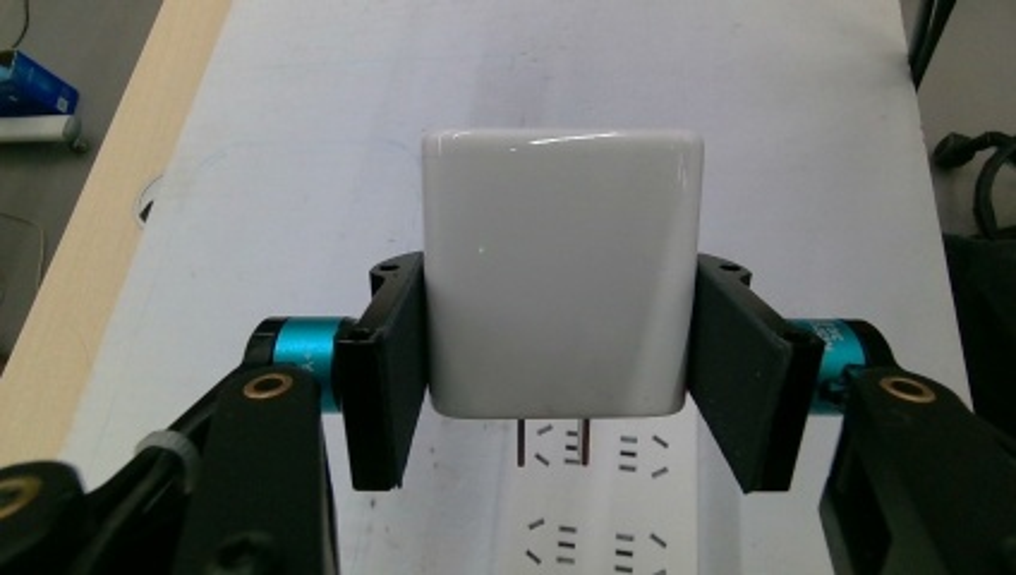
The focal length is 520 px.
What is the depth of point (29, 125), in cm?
139.2
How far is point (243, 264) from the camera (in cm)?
34.6
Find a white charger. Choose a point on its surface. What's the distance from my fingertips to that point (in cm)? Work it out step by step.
Where the fingertips would meet: pixel (552, 322), depth ≈ 11.4 cm
White charger: pixel (561, 207), depth ≈ 9.2 cm
Ahead = object depth - fingertip depth = 9.2 - 11.4 = -2.2 cm
Right of the fingertips ≈ 0.0 cm
Down from the fingertips ≈ -2.2 cm
Total distance = √(ahead² + right² + down²) = √((-2.2)² + 0.0² + (-2.2)²) = 3.1 cm
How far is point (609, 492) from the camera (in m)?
0.237
